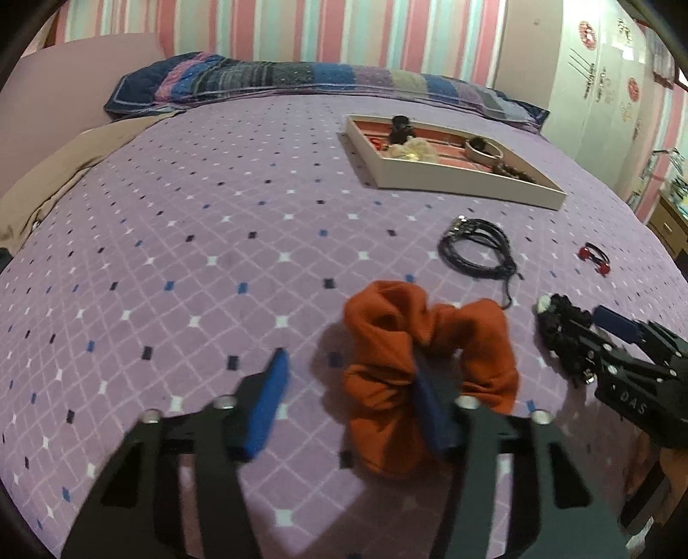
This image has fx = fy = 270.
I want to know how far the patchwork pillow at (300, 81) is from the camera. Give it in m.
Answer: I'd estimate 0.803 metres.
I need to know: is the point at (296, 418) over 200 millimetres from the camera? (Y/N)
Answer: N.
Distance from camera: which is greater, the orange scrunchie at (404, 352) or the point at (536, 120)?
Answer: It's the point at (536, 120).
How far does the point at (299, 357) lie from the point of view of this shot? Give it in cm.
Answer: It's 12.8 centimetres away.
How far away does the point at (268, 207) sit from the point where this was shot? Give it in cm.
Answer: About 22.2 centimetres.
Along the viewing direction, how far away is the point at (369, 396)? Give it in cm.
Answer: The camera is 9.7 centimetres from the point at (369, 396).
